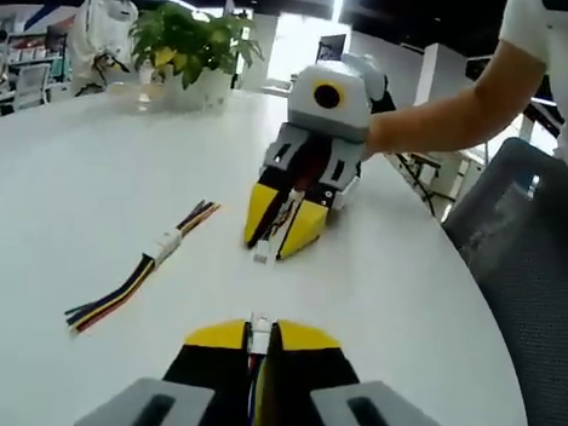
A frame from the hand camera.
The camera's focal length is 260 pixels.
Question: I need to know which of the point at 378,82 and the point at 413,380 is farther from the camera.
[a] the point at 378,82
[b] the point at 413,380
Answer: [a] the point at 378,82

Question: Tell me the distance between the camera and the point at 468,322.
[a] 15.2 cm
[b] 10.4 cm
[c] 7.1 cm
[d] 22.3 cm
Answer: [a] 15.2 cm

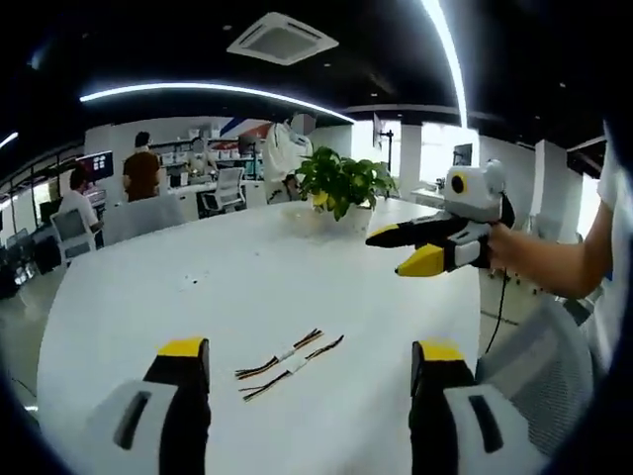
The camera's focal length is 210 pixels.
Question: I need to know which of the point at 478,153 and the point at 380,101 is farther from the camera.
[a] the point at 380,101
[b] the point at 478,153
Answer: [a] the point at 380,101

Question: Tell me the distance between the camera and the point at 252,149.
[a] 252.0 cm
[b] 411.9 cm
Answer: [b] 411.9 cm

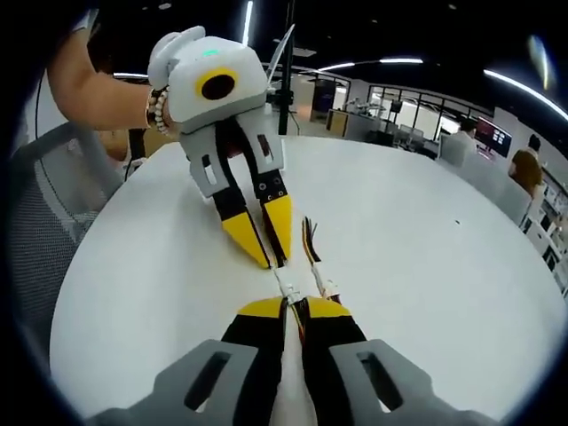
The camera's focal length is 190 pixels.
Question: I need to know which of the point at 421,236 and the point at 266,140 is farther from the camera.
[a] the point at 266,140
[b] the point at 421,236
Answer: [b] the point at 421,236

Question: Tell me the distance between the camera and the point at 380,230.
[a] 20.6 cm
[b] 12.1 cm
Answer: [a] 20.6 cm

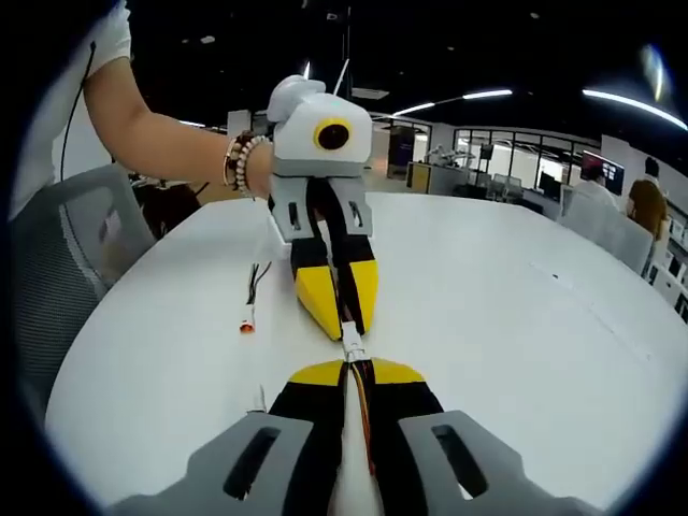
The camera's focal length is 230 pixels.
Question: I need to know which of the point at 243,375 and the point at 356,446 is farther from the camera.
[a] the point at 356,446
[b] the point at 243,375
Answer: [b] the point at 243,375

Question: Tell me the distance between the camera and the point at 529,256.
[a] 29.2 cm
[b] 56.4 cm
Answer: [a] 29.2 cm

